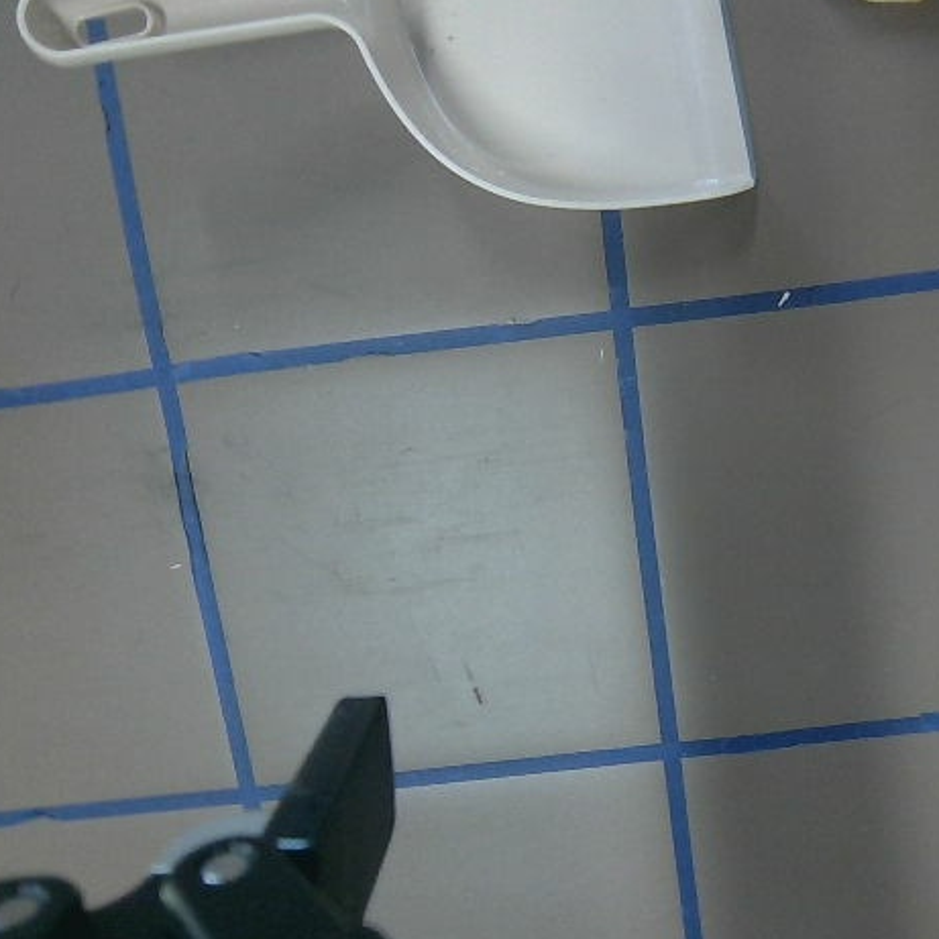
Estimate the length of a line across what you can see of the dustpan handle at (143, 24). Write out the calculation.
Physical size ≈ 12.2 cm
Endpoints: (19, 24), (341, 24)
Size in the image = 341 - 19 = 322 px
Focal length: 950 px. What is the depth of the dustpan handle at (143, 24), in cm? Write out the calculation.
Distance = focal length × physical size / size in the image = 950 × 12.2 / 322 = 36.0 cm
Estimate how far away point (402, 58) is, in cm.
45.5
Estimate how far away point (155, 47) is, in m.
0.38
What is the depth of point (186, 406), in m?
0.49
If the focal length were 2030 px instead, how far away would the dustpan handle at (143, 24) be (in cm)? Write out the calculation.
Distance = focal length × physical size / size in the image = 2030 × 12.2 / 322 = 76.9 cm
